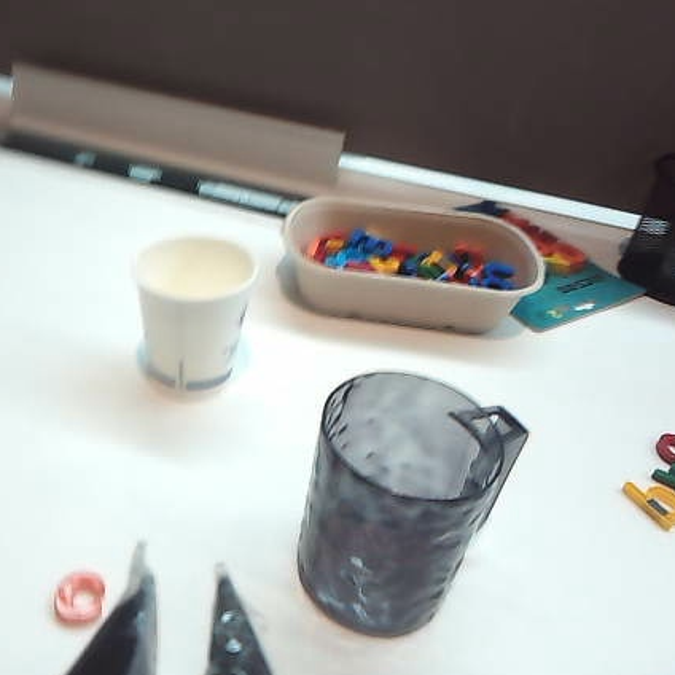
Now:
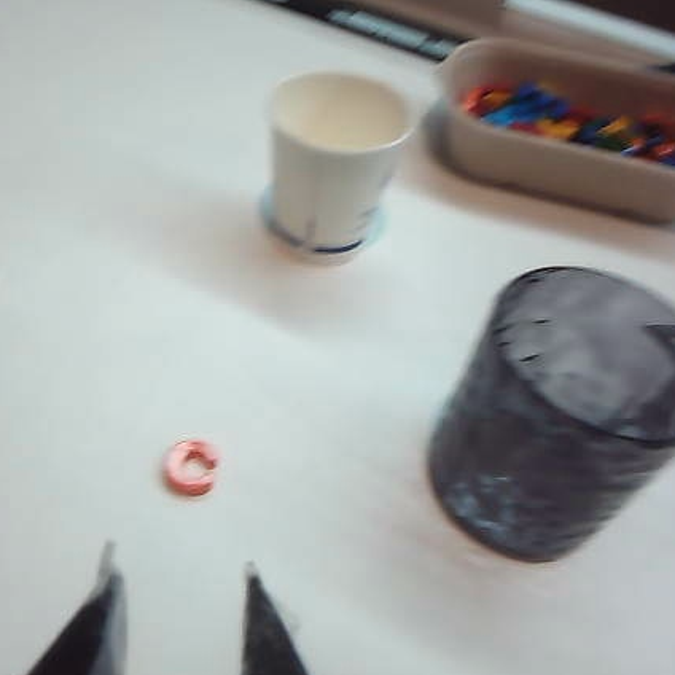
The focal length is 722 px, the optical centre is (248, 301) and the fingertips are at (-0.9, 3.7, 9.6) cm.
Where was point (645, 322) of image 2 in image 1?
[449, 410]
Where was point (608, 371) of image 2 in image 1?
[432, 457]
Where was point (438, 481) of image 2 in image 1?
[306, 576]
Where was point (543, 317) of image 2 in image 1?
[371, 417]
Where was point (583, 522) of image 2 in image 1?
[422, 589]
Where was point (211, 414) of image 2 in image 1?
[97, 546]
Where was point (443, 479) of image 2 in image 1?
[309, 573]
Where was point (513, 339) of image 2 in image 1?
[351, 439]
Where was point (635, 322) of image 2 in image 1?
[443, 411]
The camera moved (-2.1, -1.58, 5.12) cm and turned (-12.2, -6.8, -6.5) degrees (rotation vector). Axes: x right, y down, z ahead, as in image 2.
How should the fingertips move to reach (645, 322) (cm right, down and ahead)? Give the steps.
Match in image 1: (449, 410)
Lens distortion: small
Corrected for the turn = (449, 410) rotated by (12.2, 6.8, 6.5) degrees = (536, 284)
Shift in x = 536 - 645 = -109 px
Pixels from centre = 536 - 248 = 288 px
Depth = (focal length * move right - pixels from centre * move ahead) / shift = (722 * (-2.1) - 288 * 5.12) / (-109) = (-1516.2 - 1474.56) / (-109) = -2990.76 / (-109) = 27.4 cm
Right of the camera = (x - centre x) * depth / focal length = (645 - 248) * 27.4 / 722 = 15.1 cm
Down from the camera = (y - centre y) * depth / focal length = (322 - 301) * 27.4 / 722 = 0.8 cm
From the fingertips = (right, down, depth) - fingertips = (15.1, 0.8, 27.4) - (-0.9, 3.7, 9.6) = (16.0, -2.9, 17.8) cm
Would closing now pinch that exact spot? no
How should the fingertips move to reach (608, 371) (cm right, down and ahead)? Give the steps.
Match in image 1: (432, 457)
Lens distortion: small
Corrected for the turn = (432, 457) rotated by (12.2, 6.8, 6.5) degrees = (510, 329)
Shift in x = 510 - 608 = -98 px
Pixels from centre = 510 - 248 = 262 px
Depth = (focal length * move right - pixels from centre * move ahead) / shift = (722 * (-2.1) - 262 * 5.12) / (-98) = (-1516.2 - 1341.44) / (-98) = -2857.64 / (-98) = 29.2 cm
Right of the camera = (x - centre x) * depth / focal length = (608 - 248) * 29.2 / 722 = 14.6 cm
Down from the camera = (y - centre y) * depth / focal length = (371 - 301) * 29.2 / 722 = 2.8 cm
From the fingertips = (right, down, depth) - fingertips = (14.6, 2.8, 29.2) - (-0.9, 3.7, 9.6) = (15.5, -0.9, 19.6) cm
Would closing now pinch that exact spot? no
